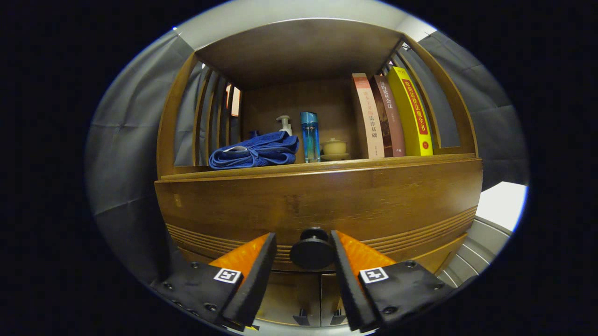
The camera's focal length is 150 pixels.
Between the drawer seen at column 317, row 200 and the small lidded cup seen at column 334, row 147, the lens is nearest to the drawer.
The 3D distance between the drawer seen at column 317, row 200 and the spot at column 263, row 129 comes to 47.0 cm.
Between the spot at column 263, row 129 and the bench seen at column 327, row 164, the object deeper in the scene is the spot at column 263, row 129.
The camera depth at the white pump bottle seen at column 285, row 125 is 49.5 cm.
Of the spot at column 245, row 116 and the spot at column 394, row 241, the one nearer the lens is the spot at column 394, row 241.
The z-distance from the camera to the spot at column 209, row 255 is 18.5 cm.
